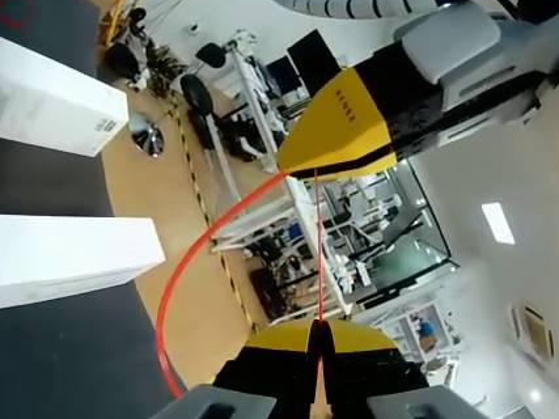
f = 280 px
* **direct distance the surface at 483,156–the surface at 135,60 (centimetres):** 360
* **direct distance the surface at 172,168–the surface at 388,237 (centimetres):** 170
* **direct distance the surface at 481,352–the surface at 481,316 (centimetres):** 68
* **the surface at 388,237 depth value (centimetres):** 192
